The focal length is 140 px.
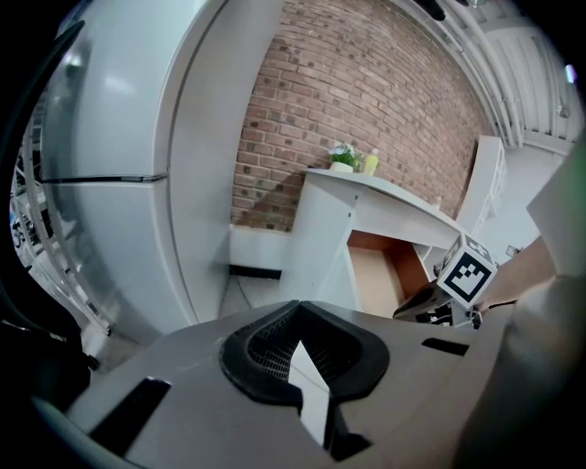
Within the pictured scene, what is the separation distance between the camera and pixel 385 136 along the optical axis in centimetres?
64.8

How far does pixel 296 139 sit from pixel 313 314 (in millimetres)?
755

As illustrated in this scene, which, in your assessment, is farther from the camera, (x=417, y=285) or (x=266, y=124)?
(x=266, y=124)

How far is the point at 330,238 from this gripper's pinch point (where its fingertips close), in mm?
203

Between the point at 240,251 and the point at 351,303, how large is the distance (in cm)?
75.9

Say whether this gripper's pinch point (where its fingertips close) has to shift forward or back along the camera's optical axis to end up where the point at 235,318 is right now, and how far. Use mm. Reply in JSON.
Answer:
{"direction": "back", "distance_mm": 36}

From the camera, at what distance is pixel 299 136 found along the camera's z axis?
24.26 inches

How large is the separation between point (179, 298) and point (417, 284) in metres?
0.616

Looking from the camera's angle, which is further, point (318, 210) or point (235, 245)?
point (235, 245)

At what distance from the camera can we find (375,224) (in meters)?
0.244

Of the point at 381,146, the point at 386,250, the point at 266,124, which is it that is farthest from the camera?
the point at 381,146

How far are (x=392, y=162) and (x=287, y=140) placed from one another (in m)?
0.668

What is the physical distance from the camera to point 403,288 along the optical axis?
36.6cm

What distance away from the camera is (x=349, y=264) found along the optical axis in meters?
0.250

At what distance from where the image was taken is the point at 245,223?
2.610 ft

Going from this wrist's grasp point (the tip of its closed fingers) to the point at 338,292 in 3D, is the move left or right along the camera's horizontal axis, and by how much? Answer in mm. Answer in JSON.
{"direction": "right", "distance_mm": 76}

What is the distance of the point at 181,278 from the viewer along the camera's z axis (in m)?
0.244

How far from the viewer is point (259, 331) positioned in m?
0.063

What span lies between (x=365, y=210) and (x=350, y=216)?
1.17 inches

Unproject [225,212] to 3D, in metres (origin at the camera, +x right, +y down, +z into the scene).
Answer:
(-0.326, -0.101, 0.599)

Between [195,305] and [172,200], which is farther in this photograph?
[195,305]

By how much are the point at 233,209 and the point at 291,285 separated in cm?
52.3

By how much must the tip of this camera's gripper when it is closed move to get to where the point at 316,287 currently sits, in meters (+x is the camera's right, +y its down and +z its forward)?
(0.043, 0.082, 0.225)

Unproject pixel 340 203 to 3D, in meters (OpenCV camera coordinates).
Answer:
(0.090, -0.062, 0.274)

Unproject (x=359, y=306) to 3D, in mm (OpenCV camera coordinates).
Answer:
(104, 120, 201)

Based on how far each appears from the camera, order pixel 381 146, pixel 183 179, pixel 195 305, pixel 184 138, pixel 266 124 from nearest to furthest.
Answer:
pixel 184 138, pixel 183 179, pixel 195 305, pixel 266 124, pixel 381 146

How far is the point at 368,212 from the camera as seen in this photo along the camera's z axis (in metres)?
0.230
